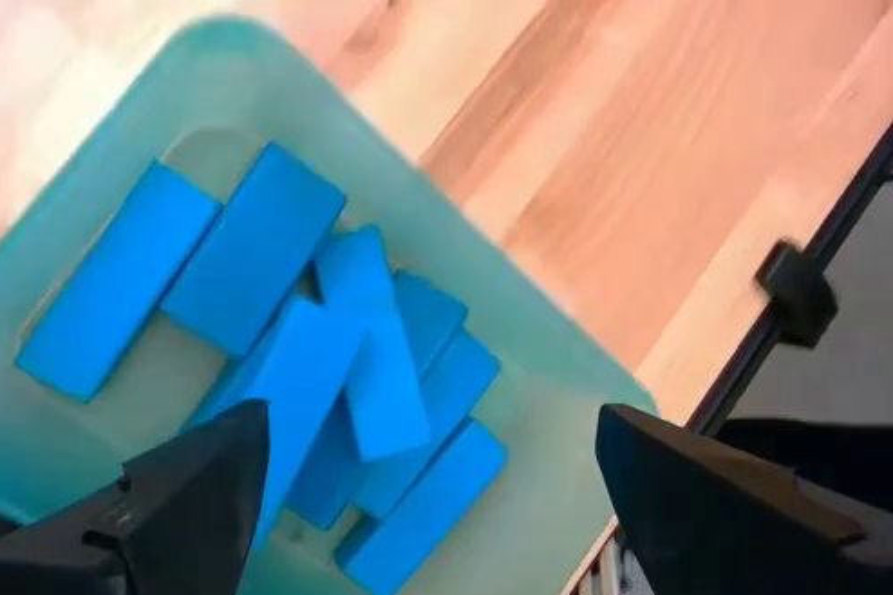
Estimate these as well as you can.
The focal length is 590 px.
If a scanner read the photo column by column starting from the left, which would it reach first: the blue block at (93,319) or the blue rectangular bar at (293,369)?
the blue block
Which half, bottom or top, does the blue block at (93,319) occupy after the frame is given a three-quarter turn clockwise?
bottom
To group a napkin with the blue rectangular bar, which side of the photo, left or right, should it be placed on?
left
